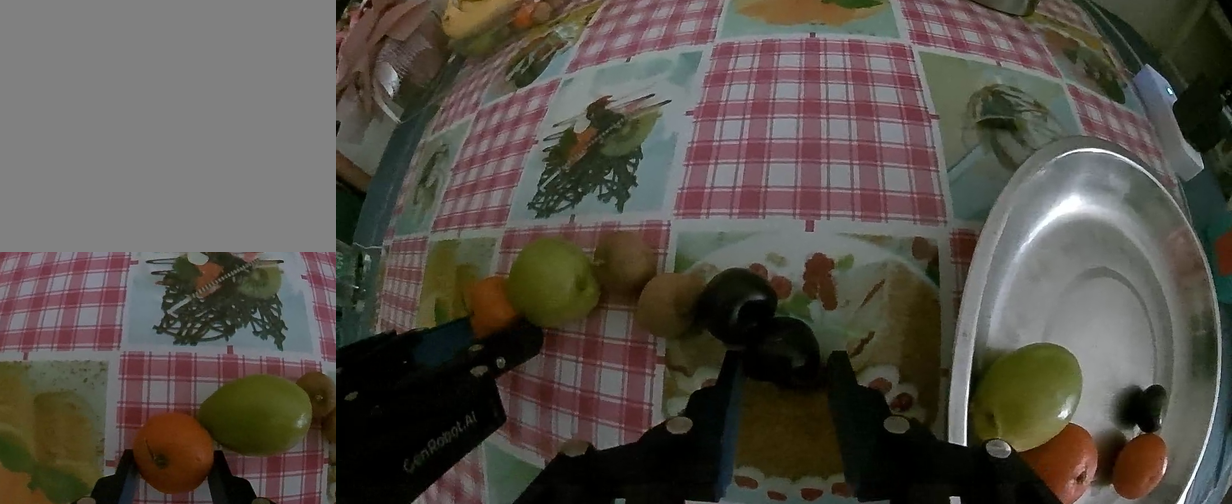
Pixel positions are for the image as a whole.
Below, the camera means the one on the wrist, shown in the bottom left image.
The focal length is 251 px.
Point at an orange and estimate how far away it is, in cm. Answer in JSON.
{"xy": [173, 453], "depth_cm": 9.8}
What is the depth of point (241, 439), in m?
0.102
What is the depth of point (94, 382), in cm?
13.3
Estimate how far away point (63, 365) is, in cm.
13.4
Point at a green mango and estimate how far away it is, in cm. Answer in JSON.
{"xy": [255, 415], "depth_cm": 9.9}
